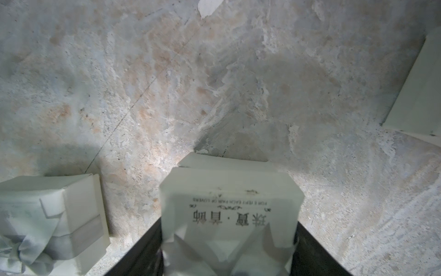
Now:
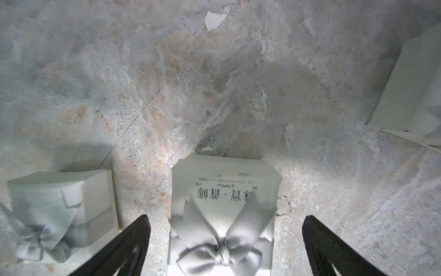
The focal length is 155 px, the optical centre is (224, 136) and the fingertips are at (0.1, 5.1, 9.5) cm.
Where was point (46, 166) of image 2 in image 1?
[30, 169]
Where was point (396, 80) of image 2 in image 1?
[419, 75]
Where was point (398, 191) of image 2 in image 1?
[414, 199]
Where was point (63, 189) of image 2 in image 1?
[42, 198]
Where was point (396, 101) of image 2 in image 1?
[418, 100]
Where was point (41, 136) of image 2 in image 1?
[23, 137]
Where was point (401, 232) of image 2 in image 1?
[415, 243]
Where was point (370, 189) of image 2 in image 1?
[383, 196]
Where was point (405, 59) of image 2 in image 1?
[430, 51]
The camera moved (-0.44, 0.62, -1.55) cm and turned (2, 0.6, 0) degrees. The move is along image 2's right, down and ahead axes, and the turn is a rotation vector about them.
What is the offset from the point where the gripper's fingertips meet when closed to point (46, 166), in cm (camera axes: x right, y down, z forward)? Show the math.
Same point in image 1: (30, 169)
Lens distortion: small
Without the rotation = (30, 169) rotated by (-2, -0.6, 0) degrees = (24, 175)
Disparity in x = 24 − 46 = -22 px
Pixels from centre = 24 − 224 = -200 px
Depth = (focal length × move right − pixels from centre × move ahead) / disparity = (155 × (-0.44) − (-200) × (-1.55)) / (-22) = (-68.2 − 310) / (-22) = -378.2 / (-22) = 17.2 cm
Right of the camera = (x − centre x) × depth / focal length = (46 − 224) × 17.2 / 155 = -19.8 cm
Down from the camera = (y − centre y) × depth / focal length = (166 − 136) × 17.2 / 155 = 3.3 cm
From the fingertips = (right, down, depth) − fingertips = (-19.8, 3.3, 17.2) − (0.1, 5.1, 9.5) = (-19.9, -1.8, 7.7) cm
Between the fingers? no
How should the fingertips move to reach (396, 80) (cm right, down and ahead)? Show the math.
Same point in image 1: (419, 75)
Lens distortion: small
Without the rotation = (419, 75) rotated by (-2, -0.6, 0) degrees = (412, 82)
Disparity in x = 412 − 396 = 16 px
Pixels from centre = 412 − 224 = 188 px
Depth = (focal length × move right − pixels from centre × move ahead) / disparity = (155 × (-0.44) − 188 × (-1.55)) / 16 = (-68.2 − (-291.4)) / 16 = 223.2 / 16 = 13.9 cm
Right of the camera ≈ 15.5 cm
Down from the camera ≈ -4.7 cm
From the fingertips = (right, down, depth) − fingertips = (15.5, -4.7, 13.9) − (0.1, 5.1, 9.5) = (15.4, -9.8, 4.4) cm
Between the fingers? no
